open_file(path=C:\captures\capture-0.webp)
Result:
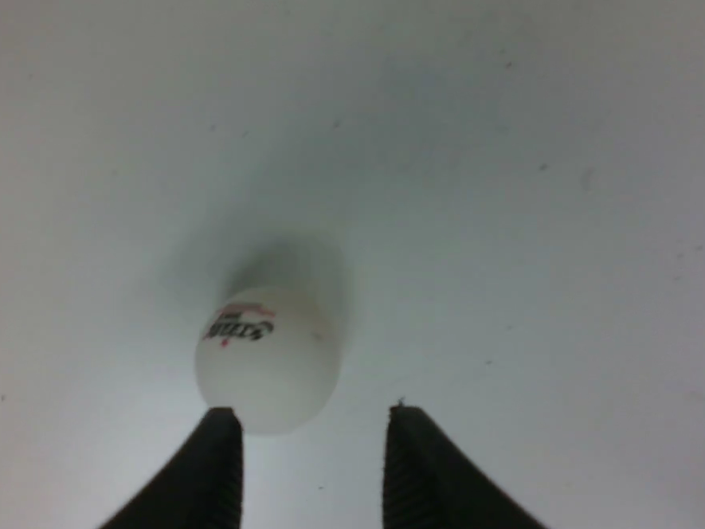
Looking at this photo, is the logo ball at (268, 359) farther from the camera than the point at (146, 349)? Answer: No.
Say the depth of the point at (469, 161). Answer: Roughly 21.4 cm.
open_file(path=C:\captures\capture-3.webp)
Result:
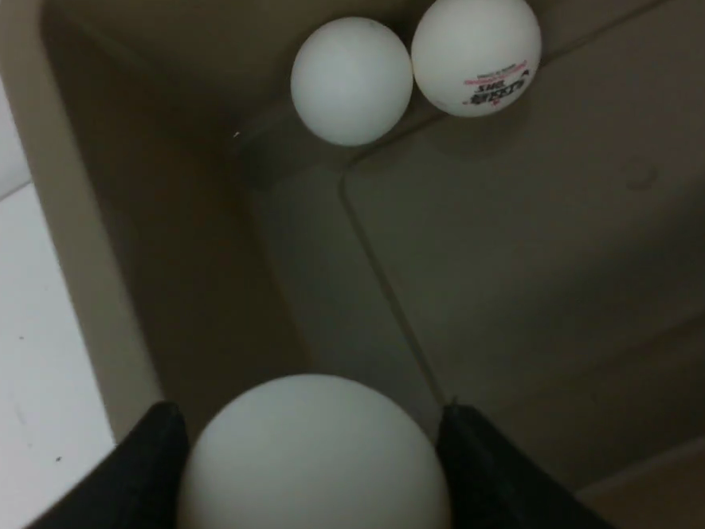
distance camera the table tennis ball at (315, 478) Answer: Roughly 8.9 cm.
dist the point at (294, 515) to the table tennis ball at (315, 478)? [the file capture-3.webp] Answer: Roughly 0.5 cm.
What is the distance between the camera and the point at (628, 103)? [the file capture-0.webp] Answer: Roughly 21.5 cm.
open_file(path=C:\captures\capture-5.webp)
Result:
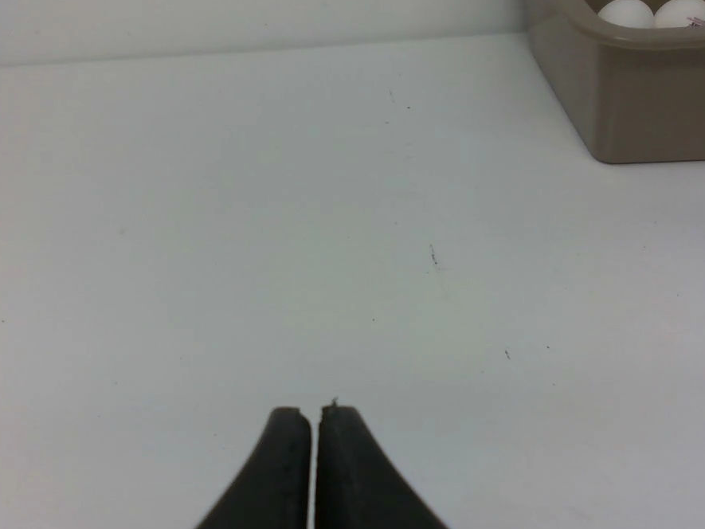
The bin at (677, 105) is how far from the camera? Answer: Roughly 38.8 cm.
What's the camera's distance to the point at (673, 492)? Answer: Roughly 26.9 cm.
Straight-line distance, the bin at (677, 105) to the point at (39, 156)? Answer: Roughly 36.3 cm.
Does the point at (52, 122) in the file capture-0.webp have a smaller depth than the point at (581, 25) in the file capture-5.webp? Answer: Yes.
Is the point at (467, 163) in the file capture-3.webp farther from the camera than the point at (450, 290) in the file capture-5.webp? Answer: No.
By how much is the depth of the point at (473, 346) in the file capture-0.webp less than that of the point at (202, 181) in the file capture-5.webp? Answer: 19.8 cm.
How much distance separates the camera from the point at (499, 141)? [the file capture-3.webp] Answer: Roughly 25.5 cm.
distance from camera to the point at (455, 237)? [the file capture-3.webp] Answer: Roughly 24.9 cm.
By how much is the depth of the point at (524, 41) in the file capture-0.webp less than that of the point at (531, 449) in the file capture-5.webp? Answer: 6.9 cm.
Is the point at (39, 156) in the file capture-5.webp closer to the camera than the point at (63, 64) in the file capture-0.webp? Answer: No.
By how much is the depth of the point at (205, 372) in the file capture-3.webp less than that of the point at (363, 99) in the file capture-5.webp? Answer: 30.7 cm.
